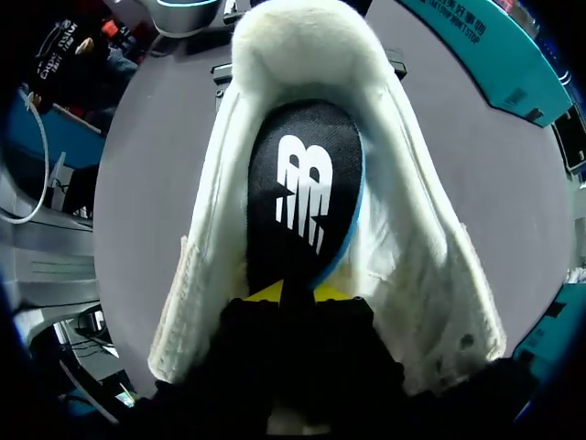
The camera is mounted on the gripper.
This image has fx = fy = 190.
Query: What's the z-distance of the spot at pixel (x=212, y=69) from the camera, in cm?
Result: 9.8 cm
Query: Now find how far the spot at pixel (x=162, y=254) is from the spot at pixel (x=212, y=69). Give it in cm.
Result: 16.6 cm
Query: Estimate depth: the spot at pixel (x=162, y=254). Give it in cm.
Result: 15.2 cm
Query: camera to the spot at pixel (x=159, y=171) distance pls
Give it in cm.
Result: 16.7 cm
Query: how far away is the spot at pixel (x=154, y=190) from the camera in this shot
Give it in cm.
Result: 16.4 cm
